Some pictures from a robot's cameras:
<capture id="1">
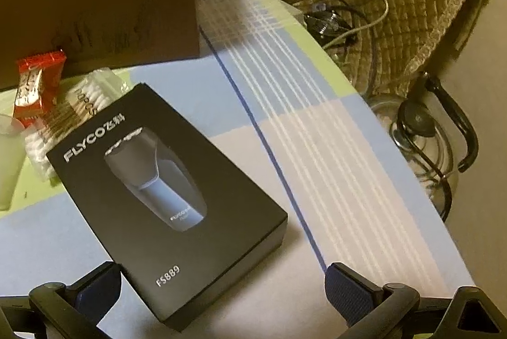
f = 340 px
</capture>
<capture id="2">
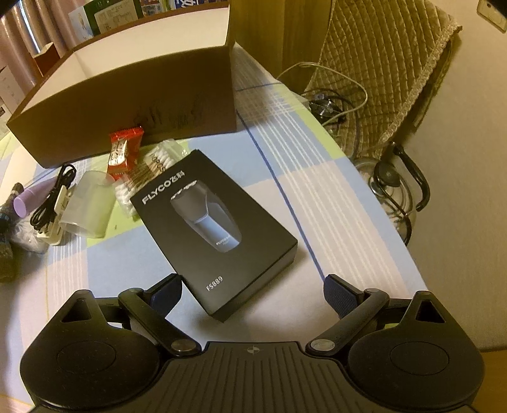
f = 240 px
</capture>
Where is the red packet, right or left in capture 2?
Left
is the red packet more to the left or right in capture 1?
Left
